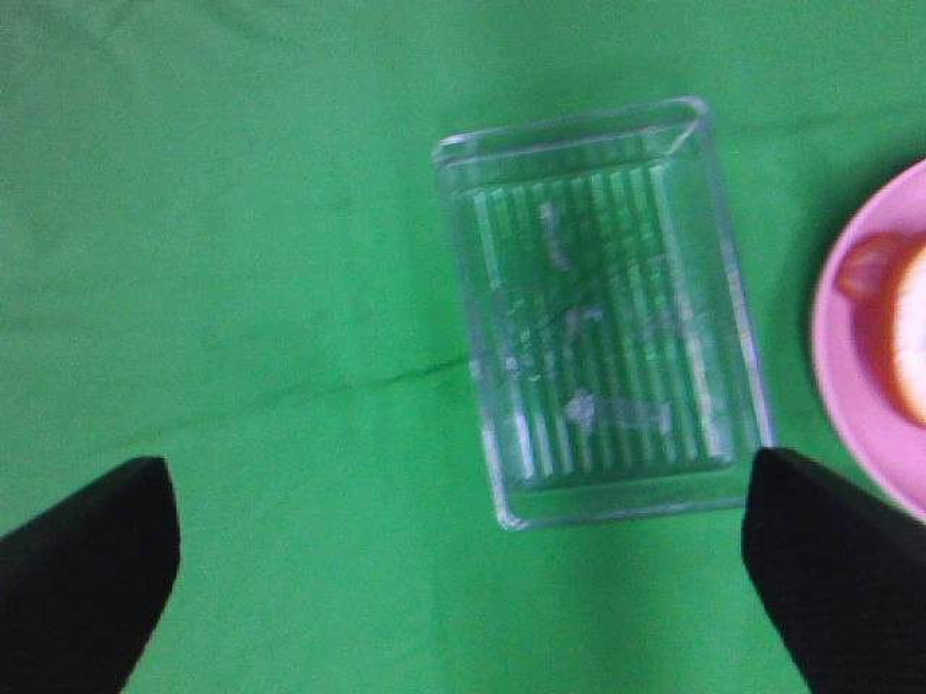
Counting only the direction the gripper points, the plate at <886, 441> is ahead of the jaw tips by 215 millimetres.
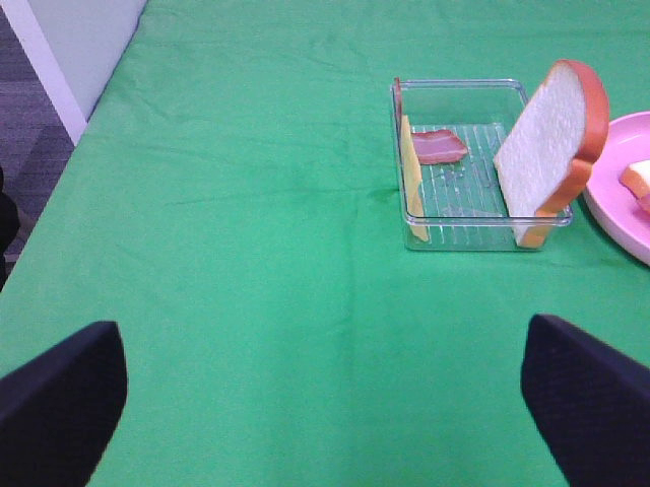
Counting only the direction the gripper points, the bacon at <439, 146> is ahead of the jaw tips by 407 millimetres.
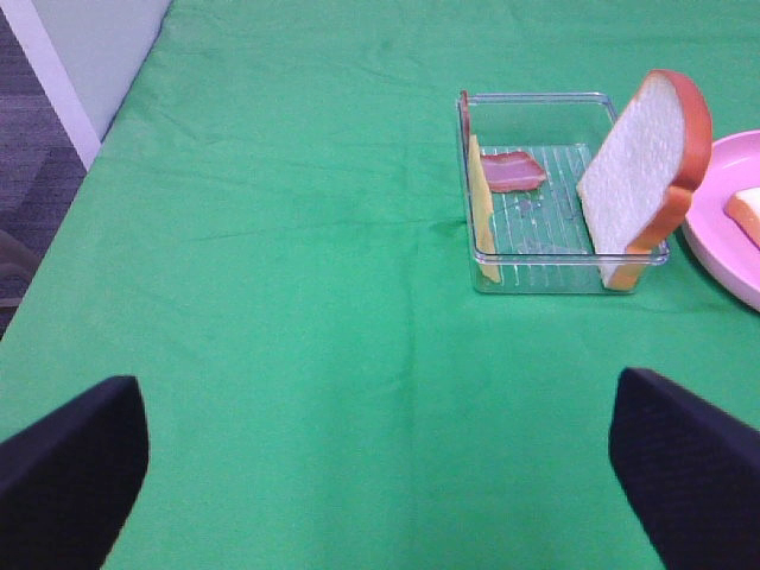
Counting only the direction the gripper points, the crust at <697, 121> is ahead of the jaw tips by 260 millimetres.
